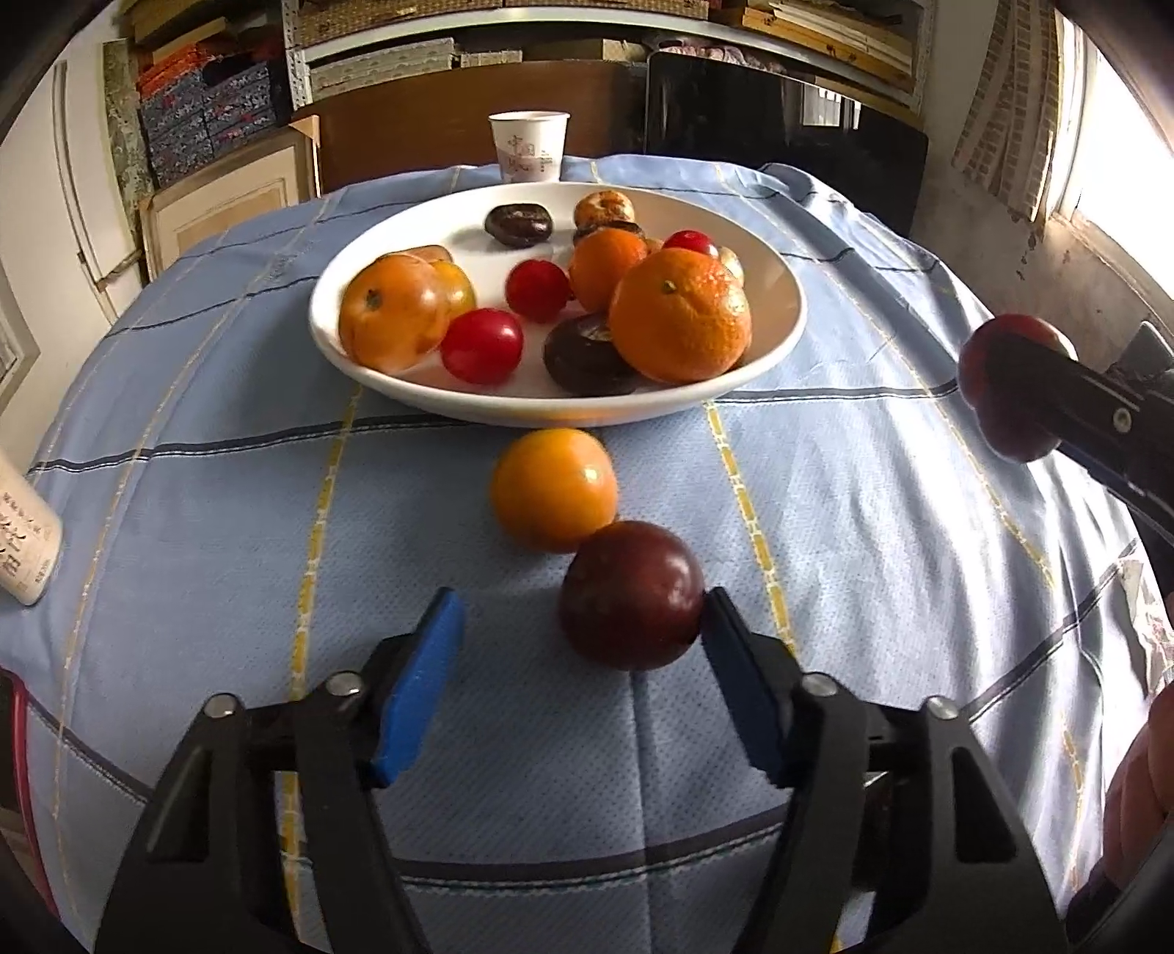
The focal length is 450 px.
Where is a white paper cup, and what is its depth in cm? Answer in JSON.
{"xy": [532, 137], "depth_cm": 31.2}
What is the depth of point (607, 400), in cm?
13.8
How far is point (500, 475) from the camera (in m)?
0.127
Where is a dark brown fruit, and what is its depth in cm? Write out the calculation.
Position in the image: (633, 588)
Edge pixels: (622, 668), (641, 521)
Size in pixels = sqrt((641 - 622)^2 + (668 - 521)^2) = 148 px
Real size: about 3.8 cm
Depth = focal length * real size / size in pixels = 450 * 3.8 / 148 = 11.6 cm
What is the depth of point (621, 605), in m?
0.105
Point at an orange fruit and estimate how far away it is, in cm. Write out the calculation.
Position in the image: (552, 488)
Edge pixels: (490, 490), (618, 490)
Size in pixels = 618 - 490 = 128 px
Real size: about 3.7 cm
Depth = focal length * real size / size in pixels = 450 * 3.7 / 128 = 13.0 cm
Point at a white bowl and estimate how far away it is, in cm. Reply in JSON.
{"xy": [548, 409], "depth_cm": 13.6}
